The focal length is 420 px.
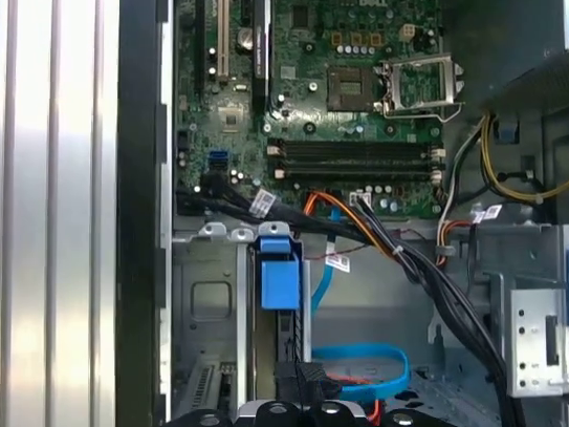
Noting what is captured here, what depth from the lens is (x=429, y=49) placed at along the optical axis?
395 mm

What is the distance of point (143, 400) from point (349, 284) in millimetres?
234

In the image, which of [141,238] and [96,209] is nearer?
[141,238]

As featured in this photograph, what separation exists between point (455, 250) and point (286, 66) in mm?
220

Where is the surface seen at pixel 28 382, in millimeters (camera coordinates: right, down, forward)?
(-231, 153, 361)

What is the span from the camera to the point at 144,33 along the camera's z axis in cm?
21.5

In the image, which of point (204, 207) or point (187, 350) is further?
point (187, 350)

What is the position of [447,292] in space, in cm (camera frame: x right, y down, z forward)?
(11.9, 5.7, 30.4)

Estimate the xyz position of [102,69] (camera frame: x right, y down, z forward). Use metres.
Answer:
(-0.171, -0.135, 0.385)

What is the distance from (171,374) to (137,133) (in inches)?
4.99

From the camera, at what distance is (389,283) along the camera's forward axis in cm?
39.9

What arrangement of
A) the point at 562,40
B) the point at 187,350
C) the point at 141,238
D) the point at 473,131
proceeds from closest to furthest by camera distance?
1. the point at 141,238
2. the point at 562,40
3. the point at 187,350
4. the point at 473,131

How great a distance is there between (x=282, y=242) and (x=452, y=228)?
0.20m

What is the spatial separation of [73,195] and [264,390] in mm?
260

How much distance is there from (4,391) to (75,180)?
20.1 centimetres

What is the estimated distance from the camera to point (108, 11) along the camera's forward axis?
0.39 metres

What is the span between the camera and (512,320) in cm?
23.8

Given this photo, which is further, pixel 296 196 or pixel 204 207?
pixel 296 196

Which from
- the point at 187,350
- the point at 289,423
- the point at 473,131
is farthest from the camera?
the point at 473,131

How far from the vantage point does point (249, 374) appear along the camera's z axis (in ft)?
0.76

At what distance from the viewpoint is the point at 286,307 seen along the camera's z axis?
0.759ft

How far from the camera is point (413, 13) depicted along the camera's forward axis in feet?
1.30

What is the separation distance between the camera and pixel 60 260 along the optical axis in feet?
1.22
